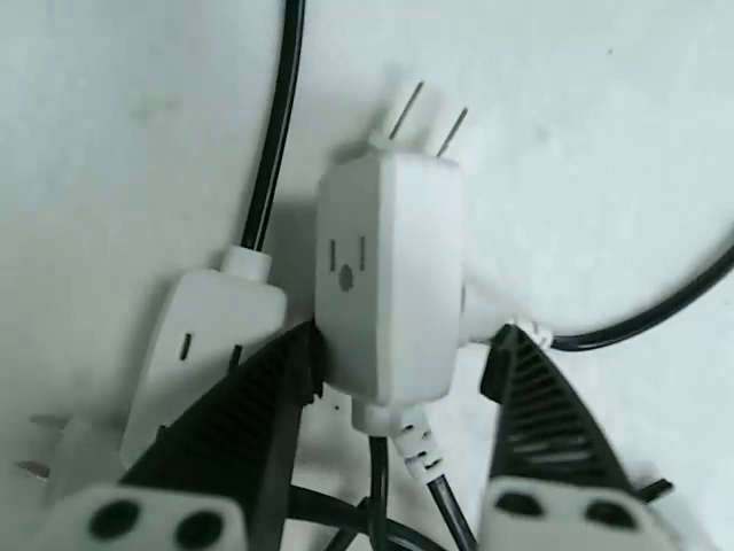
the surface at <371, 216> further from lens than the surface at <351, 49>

no

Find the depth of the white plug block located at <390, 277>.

About 11.9 centimetres from the camera.

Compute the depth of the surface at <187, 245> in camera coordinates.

Roughly 15.2 centimetres.

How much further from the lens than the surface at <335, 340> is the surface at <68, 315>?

About 2.0 centimetres further away.

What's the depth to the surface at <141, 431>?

Somewhere near 14.2 centimetres.

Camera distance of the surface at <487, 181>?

15.4 centimetres.

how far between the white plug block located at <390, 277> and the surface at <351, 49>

Roughly 7.3 centimetres.

